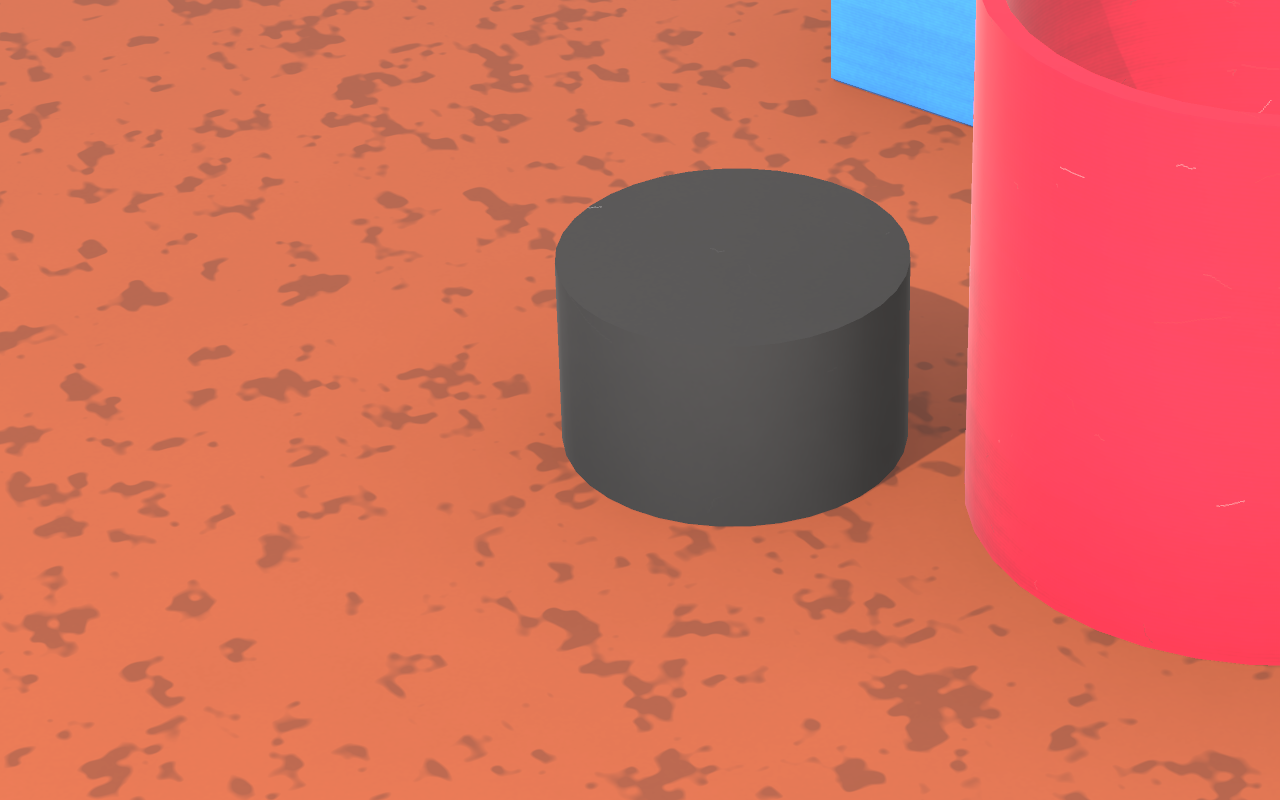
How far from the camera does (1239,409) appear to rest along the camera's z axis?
48.2 centimetres

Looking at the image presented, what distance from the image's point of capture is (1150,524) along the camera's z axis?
49.6 cm

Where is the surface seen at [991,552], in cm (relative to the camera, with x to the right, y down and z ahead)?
(4.8, 2.1, 52.4)

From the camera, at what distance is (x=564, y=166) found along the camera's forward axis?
0.623 meters

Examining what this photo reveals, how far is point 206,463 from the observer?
21.65 inches

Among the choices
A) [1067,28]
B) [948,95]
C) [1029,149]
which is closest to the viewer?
[1029,149]

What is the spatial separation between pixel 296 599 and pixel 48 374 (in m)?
0.073

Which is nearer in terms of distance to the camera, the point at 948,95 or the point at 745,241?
the point at 745,241

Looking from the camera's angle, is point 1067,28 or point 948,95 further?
point 948,95

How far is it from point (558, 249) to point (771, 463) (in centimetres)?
4.4

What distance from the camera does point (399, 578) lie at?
52.4 centimetres

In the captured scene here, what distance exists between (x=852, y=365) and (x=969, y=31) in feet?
0.371

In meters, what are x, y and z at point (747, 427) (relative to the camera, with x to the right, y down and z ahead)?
(0.015, 0.004, 0.524)

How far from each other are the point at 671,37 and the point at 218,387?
0.430 feet

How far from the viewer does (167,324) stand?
0.583 metres

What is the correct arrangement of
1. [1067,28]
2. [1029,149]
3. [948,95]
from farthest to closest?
[948,95], [1067,28], [1029,149]

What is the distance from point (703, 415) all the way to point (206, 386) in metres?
0.086

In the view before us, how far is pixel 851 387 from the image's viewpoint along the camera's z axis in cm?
52.7

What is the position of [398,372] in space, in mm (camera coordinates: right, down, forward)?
(-36, -4, 570)

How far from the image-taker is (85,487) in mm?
545

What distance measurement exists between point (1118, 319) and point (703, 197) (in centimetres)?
8.8

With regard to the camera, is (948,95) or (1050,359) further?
(948,95)

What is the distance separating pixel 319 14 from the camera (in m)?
0.672
